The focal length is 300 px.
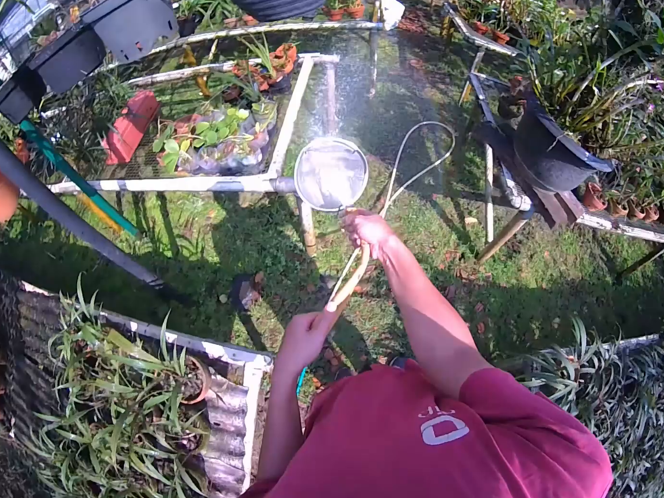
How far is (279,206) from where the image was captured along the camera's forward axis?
5.624ft

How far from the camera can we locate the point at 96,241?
0.745 meters

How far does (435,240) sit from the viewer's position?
5.344ft

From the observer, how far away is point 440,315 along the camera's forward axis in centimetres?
42.6

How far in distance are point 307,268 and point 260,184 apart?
62.9 cm

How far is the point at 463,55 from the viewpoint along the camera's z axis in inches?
92.98

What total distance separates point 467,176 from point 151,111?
1.996m

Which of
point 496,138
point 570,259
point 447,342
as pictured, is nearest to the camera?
point 447,342

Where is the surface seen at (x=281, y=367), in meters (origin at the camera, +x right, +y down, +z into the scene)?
(-0.078, 0.184, 0.428)

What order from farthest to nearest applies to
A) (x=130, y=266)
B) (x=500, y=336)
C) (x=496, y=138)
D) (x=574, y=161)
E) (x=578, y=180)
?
(x=500, y=336)
(x=496, y=138)
(x=130, y=266)
(x=578, y=180)
(x=574, y=161)

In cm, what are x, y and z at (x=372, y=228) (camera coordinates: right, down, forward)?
(7.6, -3.8, 54.7)

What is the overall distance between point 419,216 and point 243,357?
4.163 feet

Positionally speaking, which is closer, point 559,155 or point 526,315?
point 559,155

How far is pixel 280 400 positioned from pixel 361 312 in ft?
3.627

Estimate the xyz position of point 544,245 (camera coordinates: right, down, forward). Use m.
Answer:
(1.401, -0.022, 1.580)

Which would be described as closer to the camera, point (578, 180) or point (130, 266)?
point (578, 180)

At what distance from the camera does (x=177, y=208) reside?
69.94 inches

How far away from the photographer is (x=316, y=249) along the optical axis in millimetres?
1617

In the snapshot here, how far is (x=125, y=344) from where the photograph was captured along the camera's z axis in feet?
1.951

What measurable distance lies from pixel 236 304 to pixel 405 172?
127.6cm

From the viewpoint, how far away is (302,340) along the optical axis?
0.442m

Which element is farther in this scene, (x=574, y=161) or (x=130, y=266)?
(x=130, y=266)

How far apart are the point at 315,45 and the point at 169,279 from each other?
7.304ft
